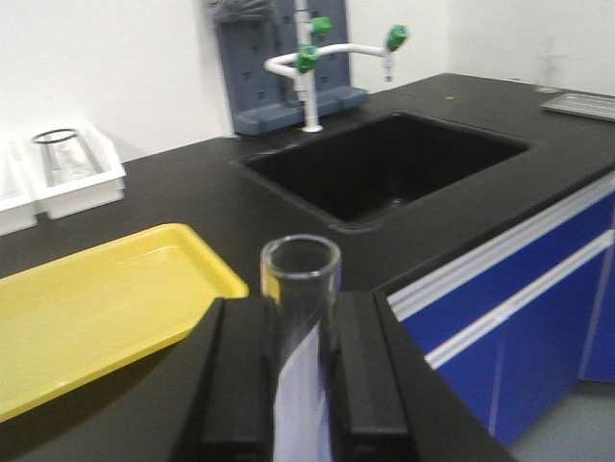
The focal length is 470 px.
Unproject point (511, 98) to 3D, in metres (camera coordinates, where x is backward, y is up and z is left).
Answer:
(-1.314, 0.311, -0.588)

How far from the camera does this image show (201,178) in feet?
3.330

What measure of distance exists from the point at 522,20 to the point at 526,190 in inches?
31.42

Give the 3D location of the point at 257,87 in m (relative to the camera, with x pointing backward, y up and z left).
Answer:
(-1.248, 0.327, 0.106)

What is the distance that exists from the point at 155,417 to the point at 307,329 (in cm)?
4.3

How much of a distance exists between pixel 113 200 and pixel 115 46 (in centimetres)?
35.9

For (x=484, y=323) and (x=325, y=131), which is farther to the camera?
(x=325, y=131)

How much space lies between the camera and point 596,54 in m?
1.253

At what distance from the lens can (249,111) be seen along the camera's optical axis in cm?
125.6

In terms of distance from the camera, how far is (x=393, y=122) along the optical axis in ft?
4.240

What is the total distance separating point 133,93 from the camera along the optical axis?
110.7 centimetres

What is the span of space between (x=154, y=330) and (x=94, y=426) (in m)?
0.549

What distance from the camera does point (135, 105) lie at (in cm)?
111.8

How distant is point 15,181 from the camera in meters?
0.944

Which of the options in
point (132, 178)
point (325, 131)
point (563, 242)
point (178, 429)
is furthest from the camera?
point (325, 131)

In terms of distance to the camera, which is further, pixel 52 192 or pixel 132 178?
pixel 132 178

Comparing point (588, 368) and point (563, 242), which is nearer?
point (563, 242)

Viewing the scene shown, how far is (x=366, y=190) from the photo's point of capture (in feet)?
4.267

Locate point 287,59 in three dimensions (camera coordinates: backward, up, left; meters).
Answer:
(-1.108, 0.355, 0.022)

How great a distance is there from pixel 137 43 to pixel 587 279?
1.156 m

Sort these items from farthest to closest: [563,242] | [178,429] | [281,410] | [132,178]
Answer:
[132,178]
[563,242]
[281,410]
[178,429]

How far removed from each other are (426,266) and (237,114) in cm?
74.0

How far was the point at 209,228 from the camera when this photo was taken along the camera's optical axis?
2.671 feet
